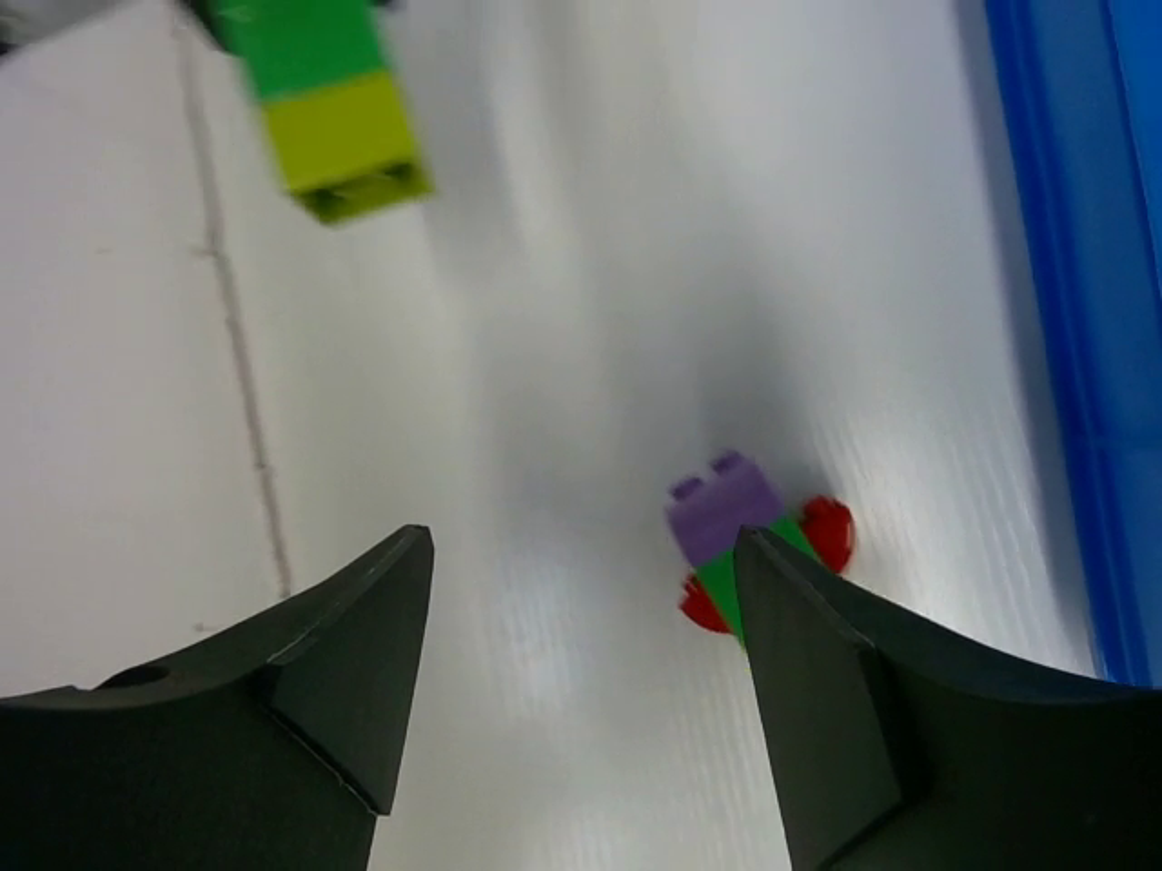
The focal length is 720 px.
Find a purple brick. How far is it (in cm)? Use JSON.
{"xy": [709, 512], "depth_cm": 20.9}
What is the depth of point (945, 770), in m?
0.064
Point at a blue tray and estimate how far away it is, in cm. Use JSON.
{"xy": [1079, 62], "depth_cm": 19.0}
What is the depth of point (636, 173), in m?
0.272
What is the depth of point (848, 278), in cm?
25.3
